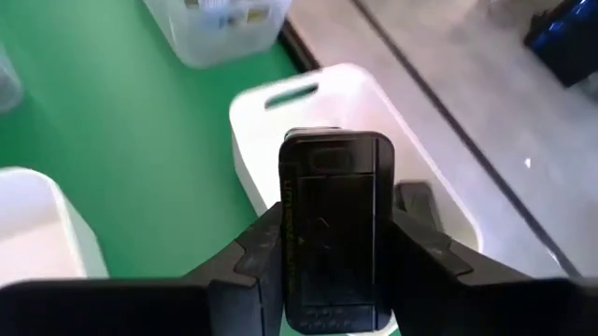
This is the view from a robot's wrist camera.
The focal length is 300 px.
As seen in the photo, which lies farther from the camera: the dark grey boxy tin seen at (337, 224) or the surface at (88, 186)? surface at (88, 186)
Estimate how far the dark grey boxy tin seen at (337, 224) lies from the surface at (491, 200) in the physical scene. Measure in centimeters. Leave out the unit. 183.2
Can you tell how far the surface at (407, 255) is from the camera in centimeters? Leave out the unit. 7.4
